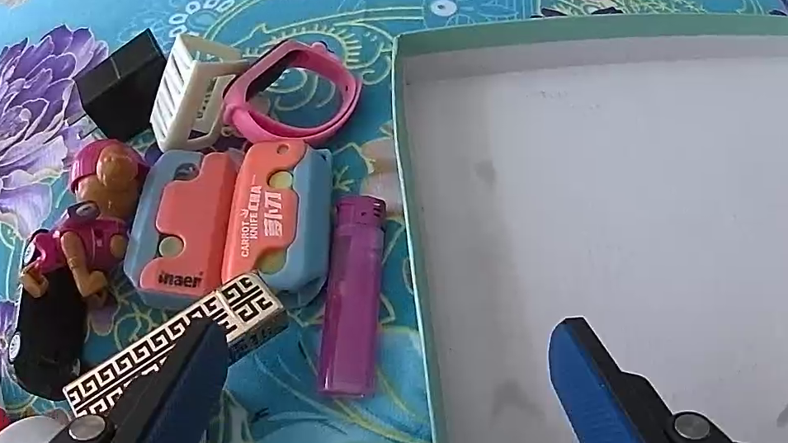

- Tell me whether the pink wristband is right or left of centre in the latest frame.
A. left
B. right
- A
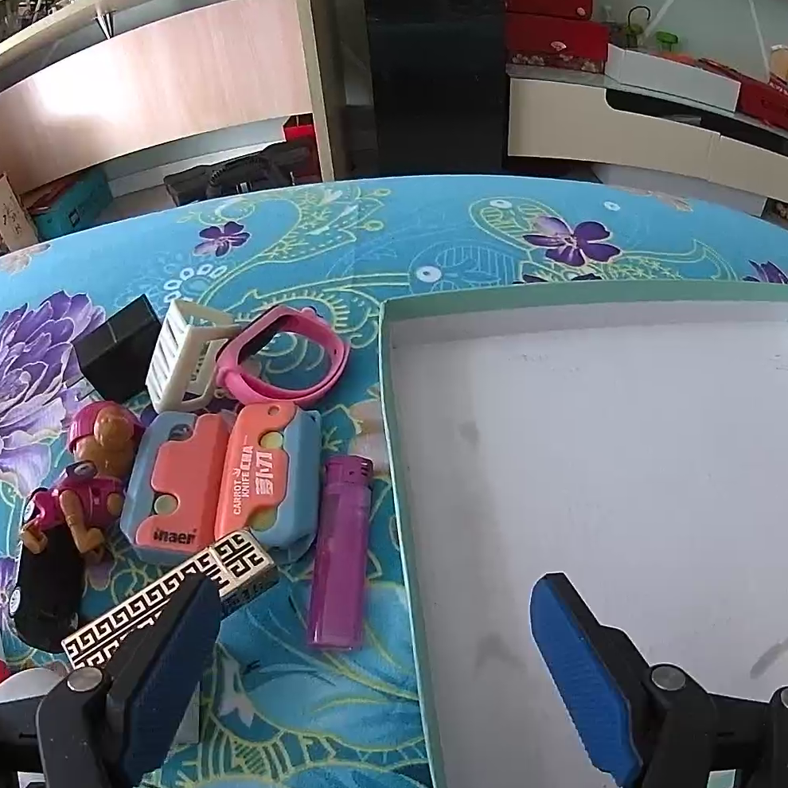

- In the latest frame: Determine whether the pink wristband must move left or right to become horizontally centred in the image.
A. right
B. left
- A
